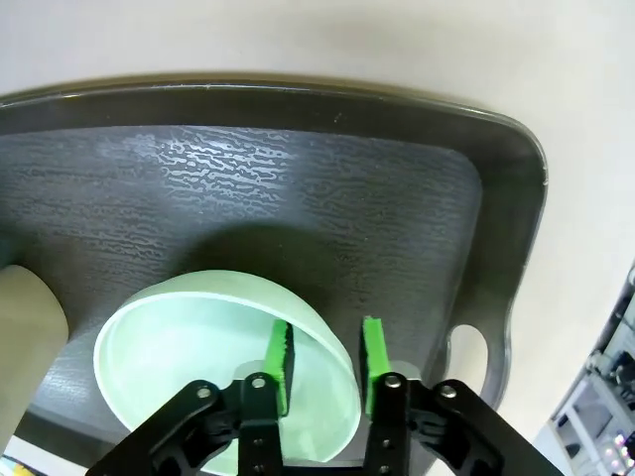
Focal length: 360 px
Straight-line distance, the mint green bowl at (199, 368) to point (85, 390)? About 12.6cm, straight-line.
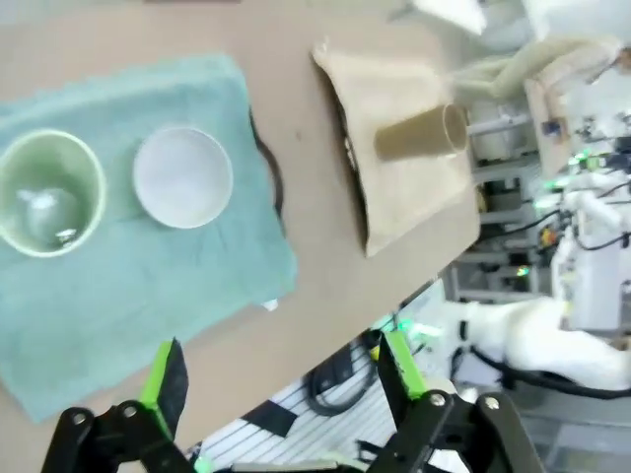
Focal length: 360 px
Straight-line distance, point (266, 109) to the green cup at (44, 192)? About 32.9cm, straight-line.
